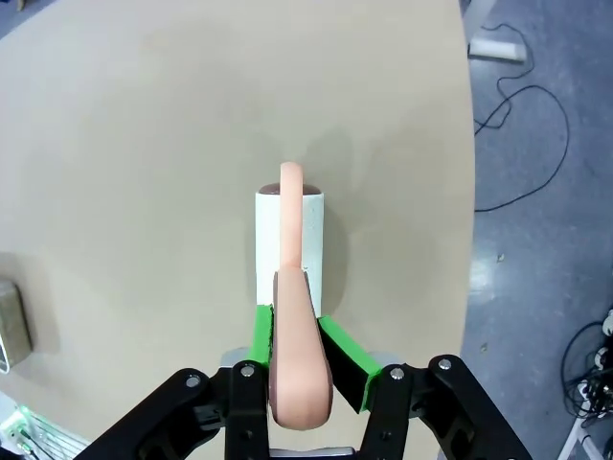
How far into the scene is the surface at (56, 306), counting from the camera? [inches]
It's roughly 13.1 inches from the lens.
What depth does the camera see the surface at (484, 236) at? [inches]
It's about 40.2 inches away.
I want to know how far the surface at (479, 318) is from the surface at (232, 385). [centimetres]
Just about 115.8 centimetres.
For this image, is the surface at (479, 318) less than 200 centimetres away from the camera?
yes
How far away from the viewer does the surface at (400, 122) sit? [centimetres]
Around 24.0 centimetres.
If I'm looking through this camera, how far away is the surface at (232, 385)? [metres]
The camera is 0.095 metres from the surface at (232, 385).
